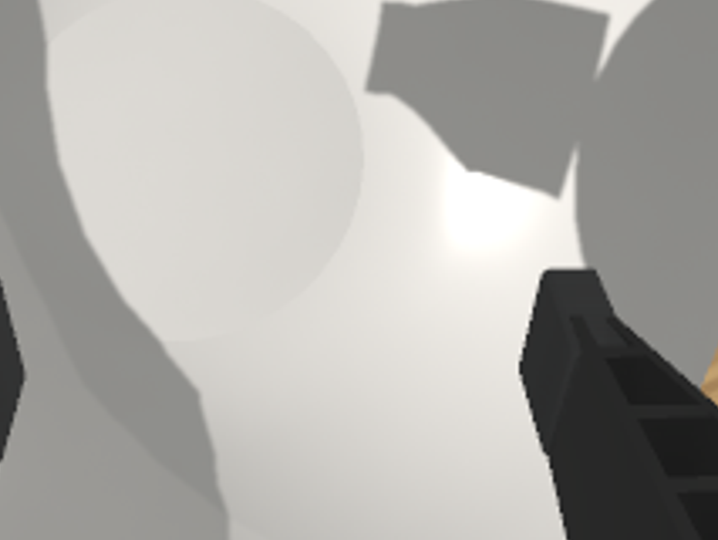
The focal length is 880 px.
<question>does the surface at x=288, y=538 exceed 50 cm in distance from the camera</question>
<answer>no</answer>
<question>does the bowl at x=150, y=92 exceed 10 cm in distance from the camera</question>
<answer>yes</answer>
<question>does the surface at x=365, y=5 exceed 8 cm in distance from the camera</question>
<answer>yes</answer>
